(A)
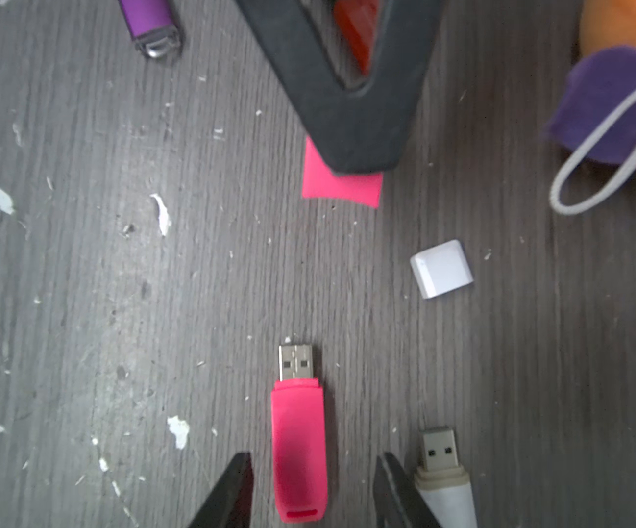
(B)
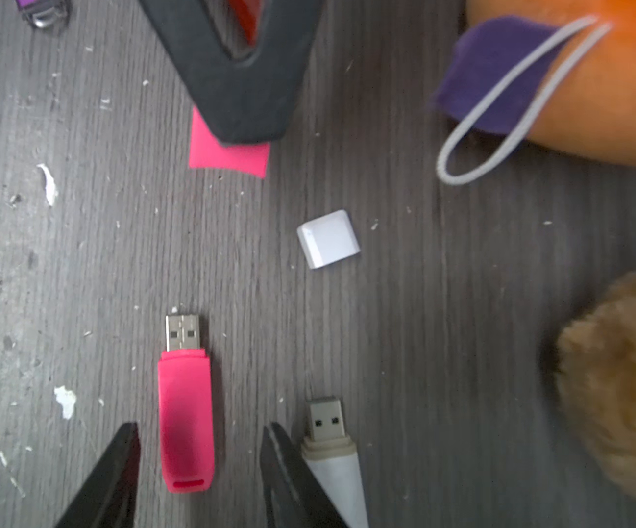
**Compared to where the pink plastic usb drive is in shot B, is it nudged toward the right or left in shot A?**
right

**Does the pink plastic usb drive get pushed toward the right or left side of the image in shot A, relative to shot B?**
right

